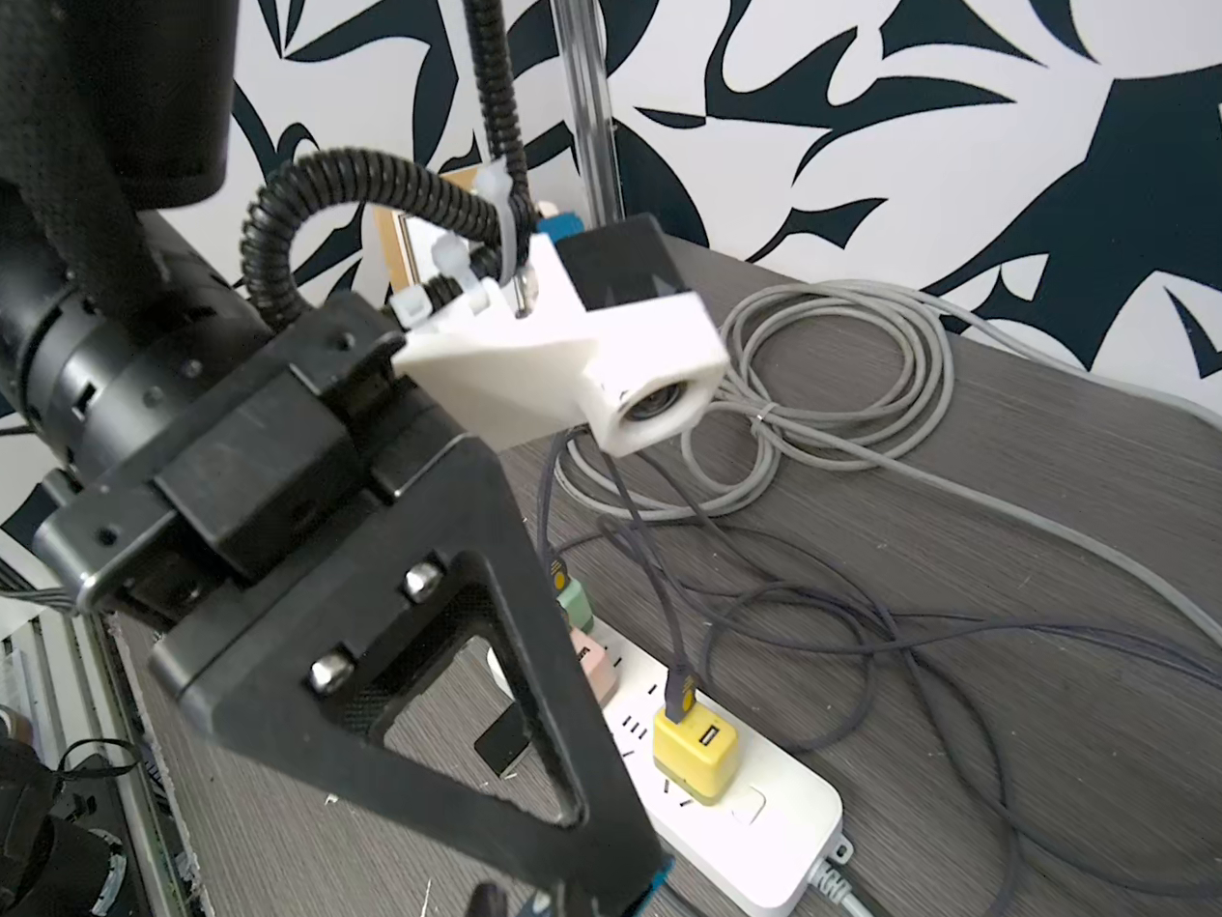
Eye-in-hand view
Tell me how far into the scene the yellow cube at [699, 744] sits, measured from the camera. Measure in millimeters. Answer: Approximately 319 mm.
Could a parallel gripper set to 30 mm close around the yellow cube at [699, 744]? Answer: No
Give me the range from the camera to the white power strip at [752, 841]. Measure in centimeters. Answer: Depth: 32.7 cm.
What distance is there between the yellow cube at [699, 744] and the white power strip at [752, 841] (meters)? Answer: Roughly 0.056 m.
